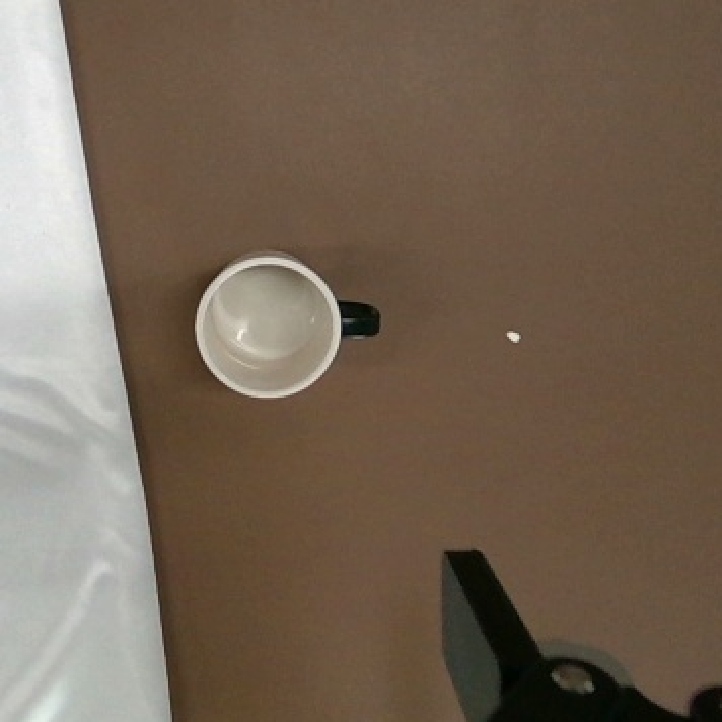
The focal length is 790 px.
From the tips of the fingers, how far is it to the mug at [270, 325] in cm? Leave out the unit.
43.4
